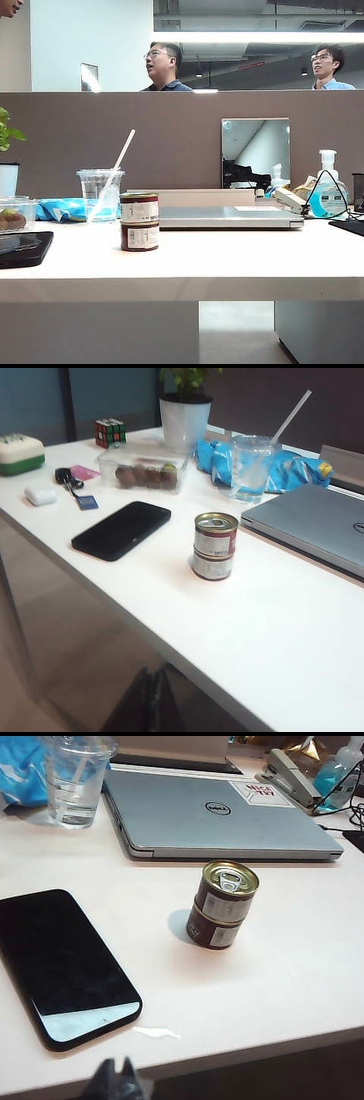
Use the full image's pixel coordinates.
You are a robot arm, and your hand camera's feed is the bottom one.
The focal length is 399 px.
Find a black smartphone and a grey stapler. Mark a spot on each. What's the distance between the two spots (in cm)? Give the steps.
Black smartphone: at (61, 965), depth ~ 33.5 cm
Grey stapler: at (290, 782), depth ~ 74.6 cm
Offset across the image ~ 43.7 cm
Depth offset = 74.6 - 33.5 = 41.1 cm
Distance = sqrt(offset across the image**2 + depth offset**2) = sqrt(43.7**2 + 41.1**2) = 60.0 cm
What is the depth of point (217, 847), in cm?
51.9
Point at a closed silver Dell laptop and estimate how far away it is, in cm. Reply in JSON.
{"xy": [219, 817], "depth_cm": 58.8}
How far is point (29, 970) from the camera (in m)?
0.325
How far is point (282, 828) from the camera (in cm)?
60.5
